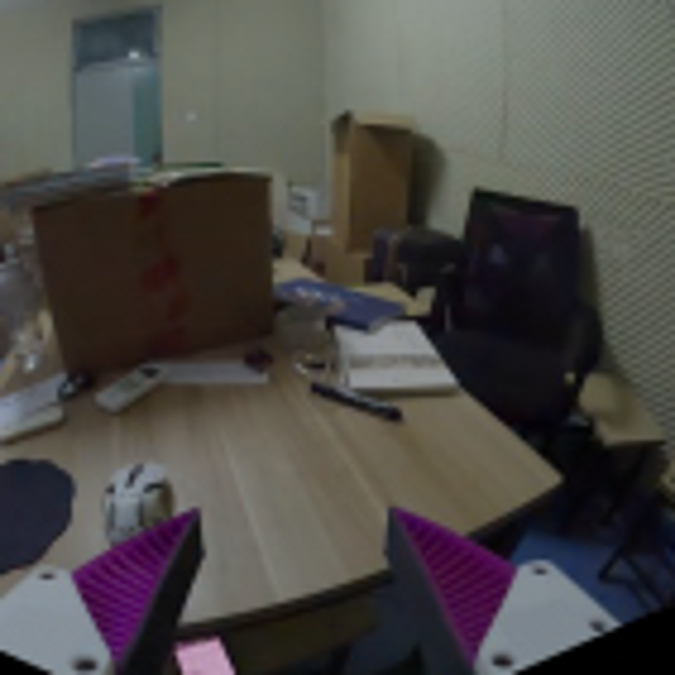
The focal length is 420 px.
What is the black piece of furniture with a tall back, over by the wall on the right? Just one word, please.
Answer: Chair
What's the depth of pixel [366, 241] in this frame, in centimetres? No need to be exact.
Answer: approximately 239 centimeters
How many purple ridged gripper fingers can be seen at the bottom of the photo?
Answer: Two fingers
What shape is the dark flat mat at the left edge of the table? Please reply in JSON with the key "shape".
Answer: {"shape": "round"}
